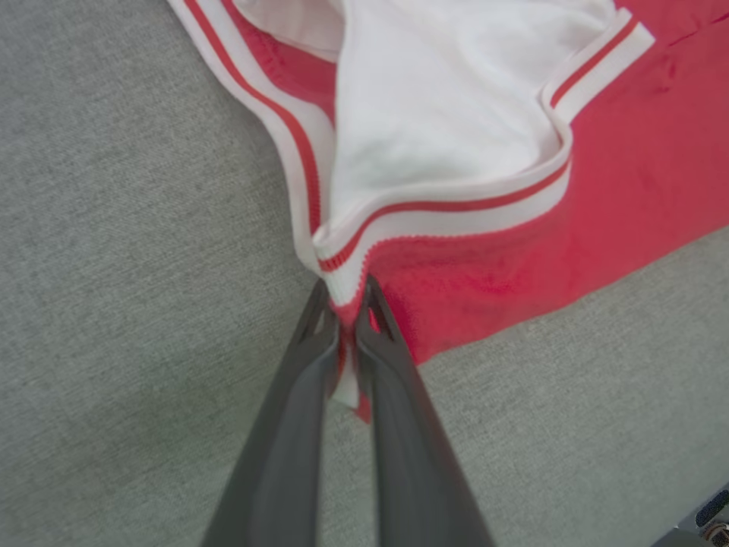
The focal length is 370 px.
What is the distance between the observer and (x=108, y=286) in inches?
4.39

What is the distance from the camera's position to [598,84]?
13.5cm

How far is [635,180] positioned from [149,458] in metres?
0.20

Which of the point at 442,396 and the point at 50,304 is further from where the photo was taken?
the point at 442,396

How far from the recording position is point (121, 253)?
0.367ft

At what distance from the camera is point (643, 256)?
6.07 inches

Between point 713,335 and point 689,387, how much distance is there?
26 millimetres

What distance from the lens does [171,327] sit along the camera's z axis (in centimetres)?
11.6

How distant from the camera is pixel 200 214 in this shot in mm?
117

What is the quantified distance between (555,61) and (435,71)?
52mm

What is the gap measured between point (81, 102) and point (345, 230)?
9.7 cm

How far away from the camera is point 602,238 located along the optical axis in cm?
14.8

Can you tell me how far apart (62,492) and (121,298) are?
0.222 feet

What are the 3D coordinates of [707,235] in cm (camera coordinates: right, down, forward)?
(14.8, -1.6, 16.6)

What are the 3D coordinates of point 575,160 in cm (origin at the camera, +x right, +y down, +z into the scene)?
(7.8, -4.2, 14.1)

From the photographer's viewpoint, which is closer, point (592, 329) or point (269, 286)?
point (269, 286)

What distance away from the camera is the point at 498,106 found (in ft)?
0.39

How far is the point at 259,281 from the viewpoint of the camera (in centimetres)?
12.2

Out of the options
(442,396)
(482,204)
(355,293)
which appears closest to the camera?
(355,293)

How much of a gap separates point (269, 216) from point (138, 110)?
54 mm

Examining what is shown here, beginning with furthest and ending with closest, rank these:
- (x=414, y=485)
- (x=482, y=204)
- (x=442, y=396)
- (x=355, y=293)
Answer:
(x=442, y=396)
(x=482, y=204)
(x=355, y=293)
(x=414, y=485)

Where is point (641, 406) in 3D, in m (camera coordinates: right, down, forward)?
(0.119, 0.057, 0.167)

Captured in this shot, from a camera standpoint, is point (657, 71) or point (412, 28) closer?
point (412, 28)
